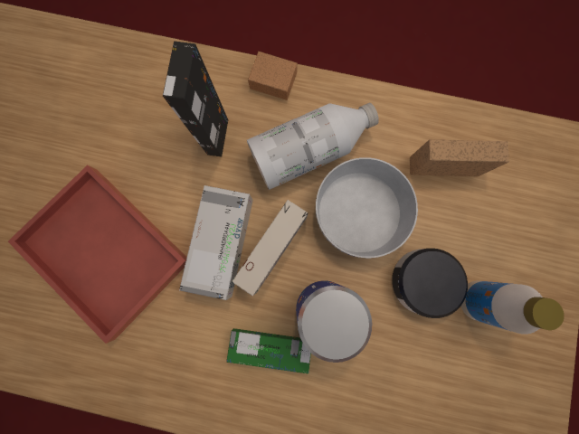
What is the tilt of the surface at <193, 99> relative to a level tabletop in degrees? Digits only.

90

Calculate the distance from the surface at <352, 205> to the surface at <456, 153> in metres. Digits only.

0.14

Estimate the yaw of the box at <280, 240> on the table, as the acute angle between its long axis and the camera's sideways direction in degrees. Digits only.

56

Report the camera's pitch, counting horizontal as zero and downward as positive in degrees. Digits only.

82

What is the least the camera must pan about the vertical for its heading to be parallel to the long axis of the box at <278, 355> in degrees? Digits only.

81

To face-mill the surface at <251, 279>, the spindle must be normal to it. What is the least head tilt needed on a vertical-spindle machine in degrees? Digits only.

0

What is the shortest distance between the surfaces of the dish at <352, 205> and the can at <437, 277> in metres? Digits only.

0.02

